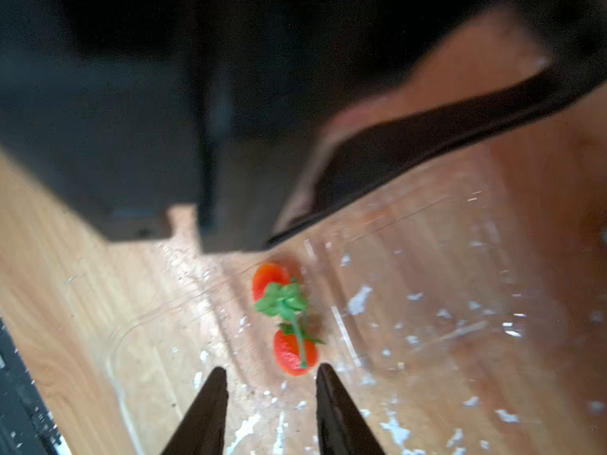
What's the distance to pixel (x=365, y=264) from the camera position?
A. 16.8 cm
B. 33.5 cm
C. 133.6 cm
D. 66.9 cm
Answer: A. 16.8 cm
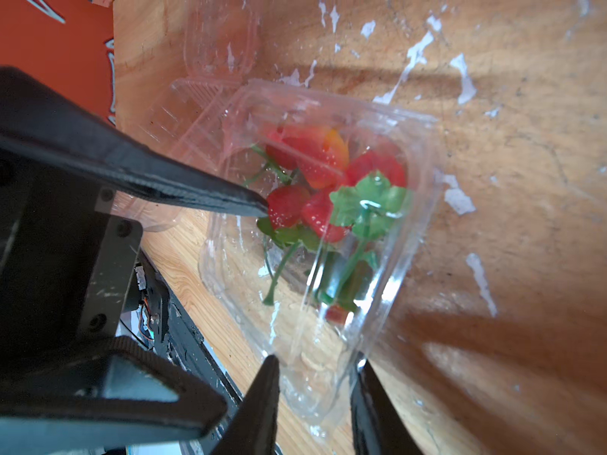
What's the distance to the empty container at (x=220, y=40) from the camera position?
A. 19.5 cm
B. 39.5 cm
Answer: A. 19.5 cm
